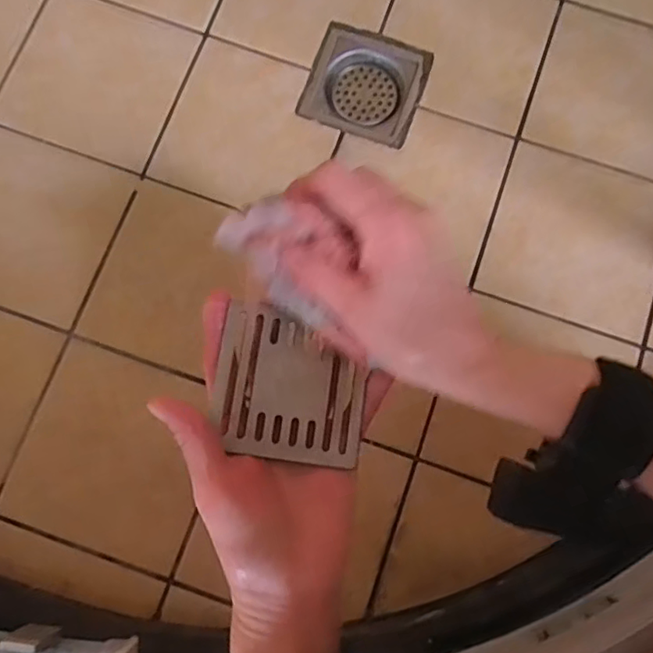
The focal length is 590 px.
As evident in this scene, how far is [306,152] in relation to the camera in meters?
0.52

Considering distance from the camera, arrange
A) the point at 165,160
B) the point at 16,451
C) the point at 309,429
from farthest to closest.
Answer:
the point at 165,160
the point at 16,451
the point at 309,429

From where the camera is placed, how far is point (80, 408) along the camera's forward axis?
47.6 cm

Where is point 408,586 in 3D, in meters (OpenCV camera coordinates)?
(0.063, 0.198, 0.451)

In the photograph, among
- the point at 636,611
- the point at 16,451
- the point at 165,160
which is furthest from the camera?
the point at 165,160

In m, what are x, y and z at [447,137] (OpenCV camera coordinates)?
(0.108, -0.169, 0.528)

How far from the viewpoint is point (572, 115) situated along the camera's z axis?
1.714 feet

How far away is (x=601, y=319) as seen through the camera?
0.50 metres

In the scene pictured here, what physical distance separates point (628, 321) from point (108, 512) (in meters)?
0.45

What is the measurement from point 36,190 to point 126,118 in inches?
3.95

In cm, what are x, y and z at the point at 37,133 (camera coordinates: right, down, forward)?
(-25.3, -16.9, 51.8)

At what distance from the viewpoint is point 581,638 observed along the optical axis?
14.50 inches

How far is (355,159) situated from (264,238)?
25.7cm

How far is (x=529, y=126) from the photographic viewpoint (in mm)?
529

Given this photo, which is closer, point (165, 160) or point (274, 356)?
point (274, 356)

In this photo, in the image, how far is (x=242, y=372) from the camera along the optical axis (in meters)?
0.31

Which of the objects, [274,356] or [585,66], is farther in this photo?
[585,66]

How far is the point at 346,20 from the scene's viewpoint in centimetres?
55.0

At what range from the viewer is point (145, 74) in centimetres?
53.1

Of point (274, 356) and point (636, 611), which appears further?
point (636, 611)

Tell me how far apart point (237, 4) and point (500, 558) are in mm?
529

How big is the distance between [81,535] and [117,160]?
12.26 inches

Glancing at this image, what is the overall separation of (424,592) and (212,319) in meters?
0.28
